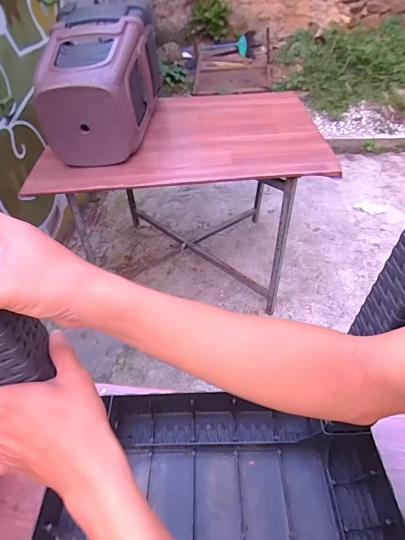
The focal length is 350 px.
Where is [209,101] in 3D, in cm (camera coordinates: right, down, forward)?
(3.3, -82.0, 169.6)

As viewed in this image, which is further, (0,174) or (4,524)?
(0,174)

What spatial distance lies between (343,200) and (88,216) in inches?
68.26

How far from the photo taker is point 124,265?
2.016m

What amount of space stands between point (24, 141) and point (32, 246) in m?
1.705

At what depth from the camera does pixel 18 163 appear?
163.8cm

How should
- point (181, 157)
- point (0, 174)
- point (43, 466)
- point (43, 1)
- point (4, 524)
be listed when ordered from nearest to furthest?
point (43, 466) → point (4, 524) → point (181, 157) → point (0, 174) → point (43, 1)

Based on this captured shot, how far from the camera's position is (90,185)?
116.5 centimetres

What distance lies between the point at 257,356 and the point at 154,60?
1.594 metres

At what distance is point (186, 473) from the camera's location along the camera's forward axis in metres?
0.529

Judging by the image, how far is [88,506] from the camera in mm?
244

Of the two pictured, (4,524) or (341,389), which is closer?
(341,389)

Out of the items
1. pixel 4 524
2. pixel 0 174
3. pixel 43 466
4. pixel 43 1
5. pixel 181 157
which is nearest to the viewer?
pixel 43 466

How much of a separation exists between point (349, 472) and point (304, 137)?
3.730 ft

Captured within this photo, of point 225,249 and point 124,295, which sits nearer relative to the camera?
point 124,295

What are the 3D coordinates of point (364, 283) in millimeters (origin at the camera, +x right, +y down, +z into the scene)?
(835, 72, 1797)

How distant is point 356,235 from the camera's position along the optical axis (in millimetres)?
2045

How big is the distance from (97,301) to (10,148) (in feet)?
5.472

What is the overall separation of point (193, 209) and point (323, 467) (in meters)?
2.004

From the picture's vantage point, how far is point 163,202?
8.006ft

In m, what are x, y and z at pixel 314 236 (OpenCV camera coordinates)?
(0.672, -0.198, 2.083)

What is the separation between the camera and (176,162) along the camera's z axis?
4.108 feet

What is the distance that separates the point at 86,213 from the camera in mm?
2457
